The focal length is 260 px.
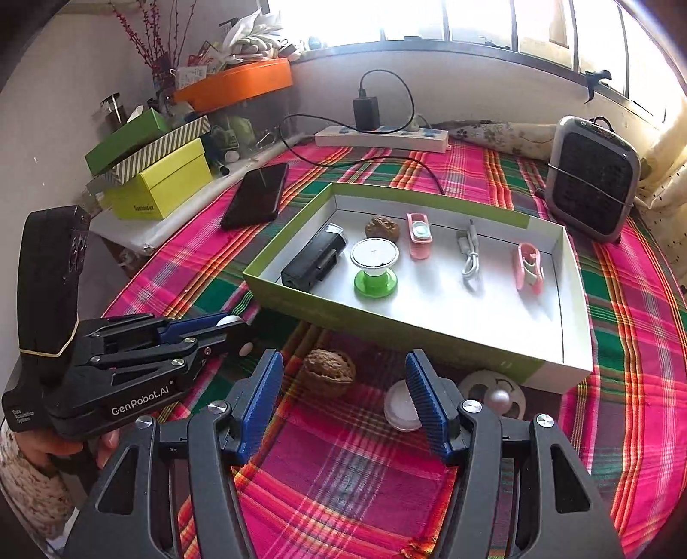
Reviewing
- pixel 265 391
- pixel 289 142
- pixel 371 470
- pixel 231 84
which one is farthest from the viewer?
pixel 289 142

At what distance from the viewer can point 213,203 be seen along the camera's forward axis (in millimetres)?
367

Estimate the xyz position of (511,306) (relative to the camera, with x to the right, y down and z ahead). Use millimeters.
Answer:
(128, 13, 170)

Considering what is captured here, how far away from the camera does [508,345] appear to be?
15.1 centimetres

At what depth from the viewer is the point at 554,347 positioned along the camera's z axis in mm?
140

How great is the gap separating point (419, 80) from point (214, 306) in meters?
0.552

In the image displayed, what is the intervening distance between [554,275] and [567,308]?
0.155 ft

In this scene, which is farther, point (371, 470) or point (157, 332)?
point (157, 332)

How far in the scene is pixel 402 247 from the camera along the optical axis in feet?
0.749

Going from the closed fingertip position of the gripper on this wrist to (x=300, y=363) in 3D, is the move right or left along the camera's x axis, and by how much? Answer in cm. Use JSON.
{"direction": "left", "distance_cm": 2.8}

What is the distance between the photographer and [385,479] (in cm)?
11.3

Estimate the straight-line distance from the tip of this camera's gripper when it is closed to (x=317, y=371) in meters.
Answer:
0.019

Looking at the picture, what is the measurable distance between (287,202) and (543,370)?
1.044 ft

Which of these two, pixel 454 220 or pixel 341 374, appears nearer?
pixel 341 374

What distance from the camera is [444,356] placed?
5.55 inches

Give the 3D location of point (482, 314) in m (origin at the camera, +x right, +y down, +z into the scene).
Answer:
(0.101, 0.019, 0.170)

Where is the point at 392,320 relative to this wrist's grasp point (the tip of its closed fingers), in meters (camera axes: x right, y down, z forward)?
(0.026, -0.019, 0.009)

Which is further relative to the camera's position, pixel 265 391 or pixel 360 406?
pixel 360 406

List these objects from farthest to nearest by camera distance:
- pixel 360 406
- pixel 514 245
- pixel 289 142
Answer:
pixel 289 142 > pixel 514 245 > pixel 360 406

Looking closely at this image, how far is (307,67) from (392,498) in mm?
735

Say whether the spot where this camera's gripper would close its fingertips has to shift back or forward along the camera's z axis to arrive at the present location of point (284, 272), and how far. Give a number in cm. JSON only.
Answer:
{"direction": "forward", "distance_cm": 5.8}

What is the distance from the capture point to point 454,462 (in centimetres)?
6.1

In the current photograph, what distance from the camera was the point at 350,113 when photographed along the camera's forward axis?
0.520 meters

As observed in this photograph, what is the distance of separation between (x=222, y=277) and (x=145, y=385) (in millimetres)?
163

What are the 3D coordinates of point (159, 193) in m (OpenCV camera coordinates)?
(-0.312, -0.163, 0.352)

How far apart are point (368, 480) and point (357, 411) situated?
42 mm

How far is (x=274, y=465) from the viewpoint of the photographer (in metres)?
0.124
